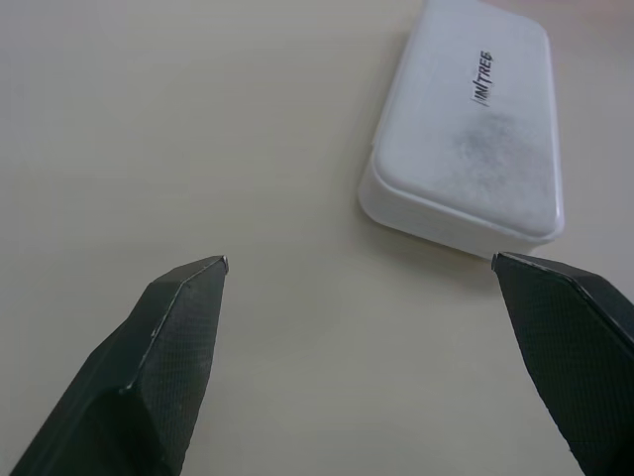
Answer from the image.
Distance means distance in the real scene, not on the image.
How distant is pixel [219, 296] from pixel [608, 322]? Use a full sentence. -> Measured point to point, pixel [608, 322] and pixel [219, 296] are 77 millimetres apart.
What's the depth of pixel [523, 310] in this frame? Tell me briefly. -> The range from the camera to pixel [523, 310] is 86 millimetres.
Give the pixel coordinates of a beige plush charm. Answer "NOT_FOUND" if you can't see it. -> NOT_FOUND
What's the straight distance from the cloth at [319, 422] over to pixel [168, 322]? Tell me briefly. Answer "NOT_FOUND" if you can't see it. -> NOT_FOUND
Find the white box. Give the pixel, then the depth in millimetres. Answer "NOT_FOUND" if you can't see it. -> [466, 129], 162 millimetres
